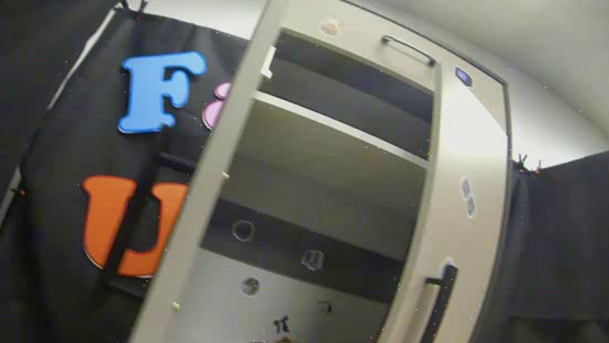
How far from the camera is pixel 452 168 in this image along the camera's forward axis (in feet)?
1.548

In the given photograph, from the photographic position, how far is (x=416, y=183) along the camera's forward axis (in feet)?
1.957

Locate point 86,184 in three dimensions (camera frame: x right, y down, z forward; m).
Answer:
(-0.600, 0.031, 0.837)

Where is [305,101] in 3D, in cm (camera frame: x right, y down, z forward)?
(0.6, -14.9, 65.8)

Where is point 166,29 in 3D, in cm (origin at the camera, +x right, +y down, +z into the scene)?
(-47.0, -61.9, 114.1)

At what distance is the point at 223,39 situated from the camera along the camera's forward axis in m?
1.147

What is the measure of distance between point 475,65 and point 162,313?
0.774m

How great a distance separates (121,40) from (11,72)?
19.84 inches

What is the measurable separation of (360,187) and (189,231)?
559mm

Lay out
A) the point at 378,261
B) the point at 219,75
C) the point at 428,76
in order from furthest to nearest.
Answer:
the point at 219,75, the point at 378,261, the point at 428,76

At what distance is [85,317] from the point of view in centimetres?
71.5

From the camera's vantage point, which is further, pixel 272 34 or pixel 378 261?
pixel 378 261

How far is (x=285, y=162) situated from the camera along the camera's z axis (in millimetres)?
682

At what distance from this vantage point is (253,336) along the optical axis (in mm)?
621

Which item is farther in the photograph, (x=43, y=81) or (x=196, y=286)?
(x=43, y=81)

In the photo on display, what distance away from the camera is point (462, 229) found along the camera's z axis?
458 mm

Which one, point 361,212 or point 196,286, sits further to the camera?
point 361,212

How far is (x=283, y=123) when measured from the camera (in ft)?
1.746

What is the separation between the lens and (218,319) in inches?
23.95

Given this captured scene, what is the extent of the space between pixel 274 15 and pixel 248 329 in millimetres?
623

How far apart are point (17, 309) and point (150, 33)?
1.151 m

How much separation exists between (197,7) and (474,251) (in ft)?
6.593

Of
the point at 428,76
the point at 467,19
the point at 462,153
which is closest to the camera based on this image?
the point at 462,153
